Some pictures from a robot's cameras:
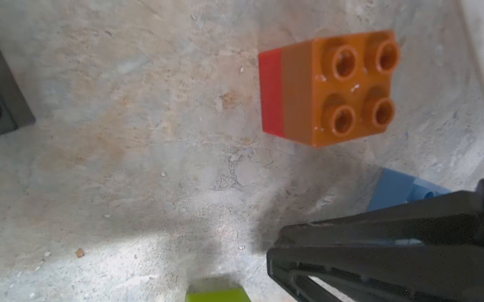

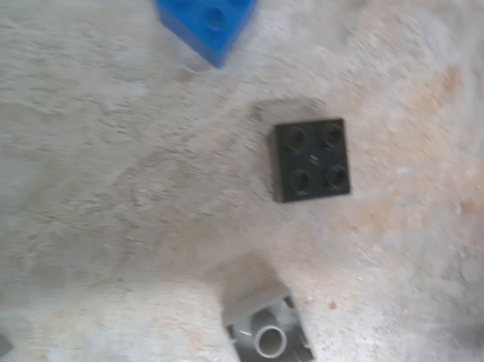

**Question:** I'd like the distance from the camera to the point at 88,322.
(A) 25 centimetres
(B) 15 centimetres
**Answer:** B

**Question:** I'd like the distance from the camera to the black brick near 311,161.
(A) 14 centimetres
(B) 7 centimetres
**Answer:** A

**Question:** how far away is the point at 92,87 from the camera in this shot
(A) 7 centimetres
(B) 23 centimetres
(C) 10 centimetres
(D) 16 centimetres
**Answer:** D

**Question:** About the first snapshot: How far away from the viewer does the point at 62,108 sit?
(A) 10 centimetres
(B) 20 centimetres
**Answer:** A

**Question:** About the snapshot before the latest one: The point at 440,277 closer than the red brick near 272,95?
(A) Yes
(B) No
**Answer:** A

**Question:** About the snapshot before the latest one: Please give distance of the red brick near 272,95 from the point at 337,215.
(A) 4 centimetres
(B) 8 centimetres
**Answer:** B

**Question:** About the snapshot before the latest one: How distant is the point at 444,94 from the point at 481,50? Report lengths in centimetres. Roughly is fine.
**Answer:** 3 centimetres

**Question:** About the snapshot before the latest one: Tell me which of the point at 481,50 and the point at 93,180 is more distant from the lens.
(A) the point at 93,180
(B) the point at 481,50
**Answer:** B

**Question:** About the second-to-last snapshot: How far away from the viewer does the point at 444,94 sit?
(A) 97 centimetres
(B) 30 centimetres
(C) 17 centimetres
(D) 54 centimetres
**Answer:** C

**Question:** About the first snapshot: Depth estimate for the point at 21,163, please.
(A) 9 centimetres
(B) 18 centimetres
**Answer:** A

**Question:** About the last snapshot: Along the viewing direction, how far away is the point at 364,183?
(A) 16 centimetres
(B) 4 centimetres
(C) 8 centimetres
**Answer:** A

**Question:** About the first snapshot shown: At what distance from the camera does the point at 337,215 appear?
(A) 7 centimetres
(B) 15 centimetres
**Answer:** B

